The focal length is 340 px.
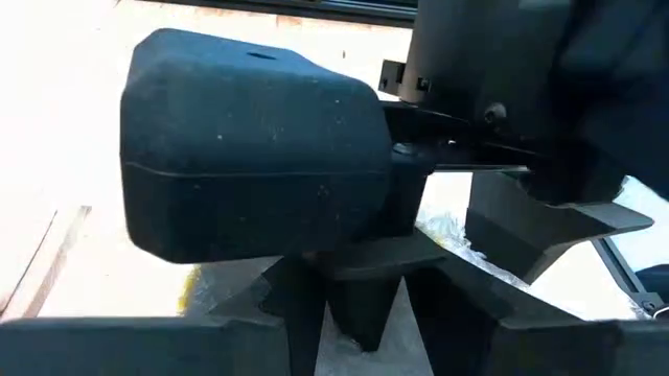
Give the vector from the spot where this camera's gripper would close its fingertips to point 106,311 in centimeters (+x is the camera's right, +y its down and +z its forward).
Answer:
(-13.0, 4.2, 6.4)

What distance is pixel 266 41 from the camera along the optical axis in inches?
14.10

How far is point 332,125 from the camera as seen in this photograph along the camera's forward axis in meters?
0.066

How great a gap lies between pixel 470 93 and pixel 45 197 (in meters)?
0.250

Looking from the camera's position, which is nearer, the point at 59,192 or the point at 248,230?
the point at 248,230

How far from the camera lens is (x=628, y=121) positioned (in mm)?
62

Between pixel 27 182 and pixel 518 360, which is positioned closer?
pixel 518 360

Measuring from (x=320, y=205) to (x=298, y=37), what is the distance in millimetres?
356

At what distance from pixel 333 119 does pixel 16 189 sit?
24.6 centimetres

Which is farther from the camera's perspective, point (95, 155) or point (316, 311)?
point (95, 155)

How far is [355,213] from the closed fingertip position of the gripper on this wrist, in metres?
0.044

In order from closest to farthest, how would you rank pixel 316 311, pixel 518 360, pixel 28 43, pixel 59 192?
pixel 518 360 → pixel 316 311 → pixel 59 192 → pixel 28 43

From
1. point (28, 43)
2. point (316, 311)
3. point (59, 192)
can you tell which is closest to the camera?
point (316, 311)

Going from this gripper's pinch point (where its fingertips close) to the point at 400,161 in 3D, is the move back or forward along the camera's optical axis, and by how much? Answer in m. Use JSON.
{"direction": "back", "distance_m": 0.029}

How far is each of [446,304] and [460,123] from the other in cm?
4.7

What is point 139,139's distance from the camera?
0.054 metres

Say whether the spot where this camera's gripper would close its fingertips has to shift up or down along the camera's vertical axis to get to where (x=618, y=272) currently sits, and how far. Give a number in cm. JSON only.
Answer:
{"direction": "down", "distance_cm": 3.9}

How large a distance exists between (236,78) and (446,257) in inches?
2.47

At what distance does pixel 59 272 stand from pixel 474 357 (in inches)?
8.42

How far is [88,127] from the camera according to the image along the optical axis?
0.250m

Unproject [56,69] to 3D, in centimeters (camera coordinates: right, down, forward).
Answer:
(-23.9, -10.5, 28.5)

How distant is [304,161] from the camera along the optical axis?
61 millimetres

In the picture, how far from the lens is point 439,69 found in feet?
0.294

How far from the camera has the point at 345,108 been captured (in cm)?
6.9

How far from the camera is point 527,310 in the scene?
0.059m

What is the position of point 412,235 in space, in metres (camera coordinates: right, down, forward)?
(0.020, 0.011, 0.089)

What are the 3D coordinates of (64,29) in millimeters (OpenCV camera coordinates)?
(-263, -157, 323)
